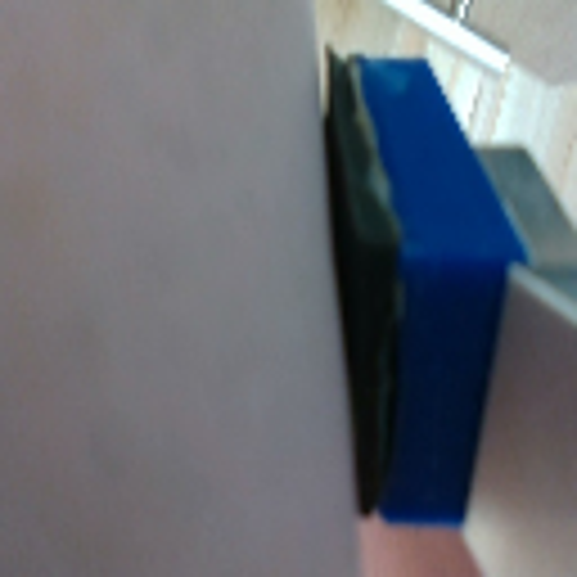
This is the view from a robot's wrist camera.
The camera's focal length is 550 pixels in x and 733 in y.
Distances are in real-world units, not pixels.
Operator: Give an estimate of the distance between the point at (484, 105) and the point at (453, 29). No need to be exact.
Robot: 74 mm
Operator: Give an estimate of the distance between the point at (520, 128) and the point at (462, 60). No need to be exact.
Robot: 92 mm
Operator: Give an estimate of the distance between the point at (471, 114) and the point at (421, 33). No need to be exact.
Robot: 90 mm
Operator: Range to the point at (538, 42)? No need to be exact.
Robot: 643 mm
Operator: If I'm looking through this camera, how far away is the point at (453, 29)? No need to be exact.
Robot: 630 mm
